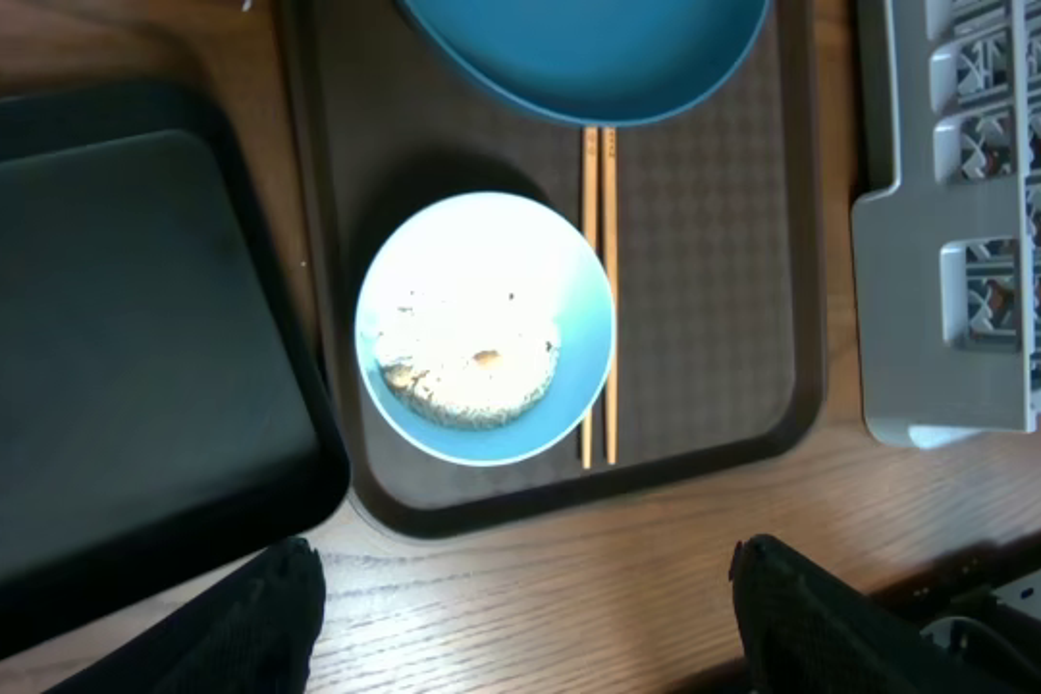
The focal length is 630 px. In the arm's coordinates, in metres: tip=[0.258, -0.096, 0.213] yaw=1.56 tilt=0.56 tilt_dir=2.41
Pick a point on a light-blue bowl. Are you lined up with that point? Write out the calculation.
Light-blue bowl: at (486, 240)
Going straight down, the gripper lands at: (343, 399)
Offset right in the picture ≈ 0.063 m
Offset up in the picture ≈ 0.075 m
Picture right, in the arm's axes = (cos(yaw), sin(yaw)) = (cos(1.56), sin(1.56)) = (0.011, 1.000)
Picture up, in the arm's axes = (-sin(yaw), cos(yaw)) = (-1.000, 0.011)
Move = offset right · picture right + offset up · picture up = 0.063 · (0.011, 1.000) + 0.075 · (-1.000, 0.011) = (-0.074, 0.064) m
New position = tip + move = (0.258, -0.096) + (-0.074, 0.064) = (0.184, -0.032) m
Distance to move = √((-0.074)² + 0.064²) = 0.098 m
Lined up (within 0.02 m)? 0.098 ≥ 0.02, so no
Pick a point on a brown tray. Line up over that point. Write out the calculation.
Brown tray: at (409, 137)
Going straight down, the gripper lands at: (343, 399)
Offset right in the picture ≈ 0.032 m
Offset up in the picture ≈ 0.125 m
Picture right, in the arm's axes = (cos(yaw), sin(yaw)) = (cos(1.56), sin(1.56)) = (0.011, 1.000)
Picture up, in the arm's axes = (-sin(yaw), cos(yaw)) = (-1.000, 0.011)
Move = offset right · picture right + offset up · picture up = 0.032 · (0.011, 1.000) + 0.125 · (-1.000, 0.011) = (-0.125, 0.033) m
New position = tip + move = (0.258, -0.096) + (-0.125, 0.033) = (0.133, -0.063) m
Distance to move = √((-0.125)² + 0.033²) = 0.129 m
Lined up before the move (within 0.02 m)? 0.129 ≥ 0.02, so no
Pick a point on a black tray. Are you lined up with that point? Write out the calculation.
Black tray: at (122, 453)
Going straight down, the gripper lands at: (343, 399)
Offset right in the picture ≈ -0.092 m
Offset up in the picture ≈ -0.022 m
Picture right, in the arm's axes = (cos(yaw), sin(yaw)) = (cos(1.56), sin(1.56)) = (0.011, 1.000)
Picture up, in the arm's axes = (-sin(yaw), cos(yaw)) = (-1.000, 0.011)
Move = offset right · picture right + offset up · picture up = -0.092 · (0.011, 1.000) + (-0.022) · (-1.000, 0.011) = (0.021, -0.092) m
New position = tip + move = (0.258, -0.096) + (0.021, -0.092) = (0.279, -0.188) m
Distance to move = √(0.021² + (-0.092)²) = 0.094 m
Lined up (within 0.02 m)? 0.094 ≥ 0.02, so no
